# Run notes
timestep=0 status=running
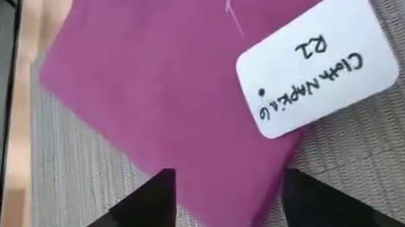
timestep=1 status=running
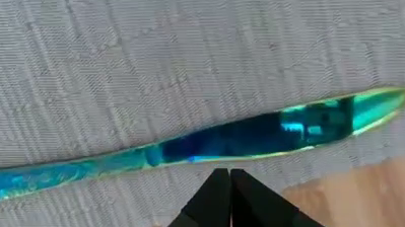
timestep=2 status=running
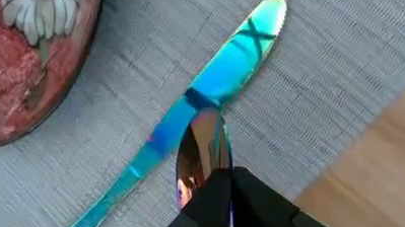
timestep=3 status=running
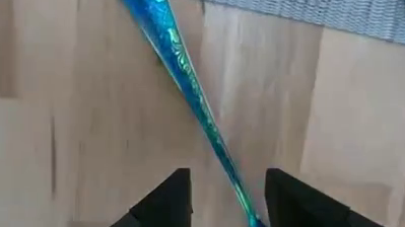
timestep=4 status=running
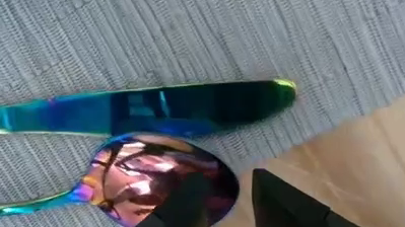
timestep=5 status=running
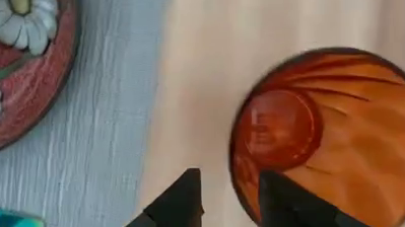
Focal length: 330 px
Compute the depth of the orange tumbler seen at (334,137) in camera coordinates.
24.4cm
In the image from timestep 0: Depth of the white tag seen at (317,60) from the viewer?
10.9cm
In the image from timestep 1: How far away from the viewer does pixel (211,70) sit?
14.3cm
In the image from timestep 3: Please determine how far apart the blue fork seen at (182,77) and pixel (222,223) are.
5.9cm
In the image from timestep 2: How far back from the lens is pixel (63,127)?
20.0cm
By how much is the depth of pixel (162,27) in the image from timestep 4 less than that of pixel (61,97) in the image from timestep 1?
2.7cm
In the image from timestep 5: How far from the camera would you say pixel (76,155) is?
25.0cm
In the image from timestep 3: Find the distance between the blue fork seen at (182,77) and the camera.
11.9cm
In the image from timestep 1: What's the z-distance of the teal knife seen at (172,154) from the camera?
14.9cm
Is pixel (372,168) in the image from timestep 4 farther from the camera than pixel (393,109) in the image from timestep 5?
nope
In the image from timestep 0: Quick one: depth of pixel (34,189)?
26.6cm
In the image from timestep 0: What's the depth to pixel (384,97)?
11.1cm
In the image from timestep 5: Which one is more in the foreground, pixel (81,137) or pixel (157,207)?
pixel (157,207)
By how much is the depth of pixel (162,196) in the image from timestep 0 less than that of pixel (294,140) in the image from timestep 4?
4.4cm
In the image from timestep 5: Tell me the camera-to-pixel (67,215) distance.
25.3cm
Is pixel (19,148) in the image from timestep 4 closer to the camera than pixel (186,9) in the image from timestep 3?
nope
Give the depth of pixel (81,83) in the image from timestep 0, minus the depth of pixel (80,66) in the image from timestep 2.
8.1cm
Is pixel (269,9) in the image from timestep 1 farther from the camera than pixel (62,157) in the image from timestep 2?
nope
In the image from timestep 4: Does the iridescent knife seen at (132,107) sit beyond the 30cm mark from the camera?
nope
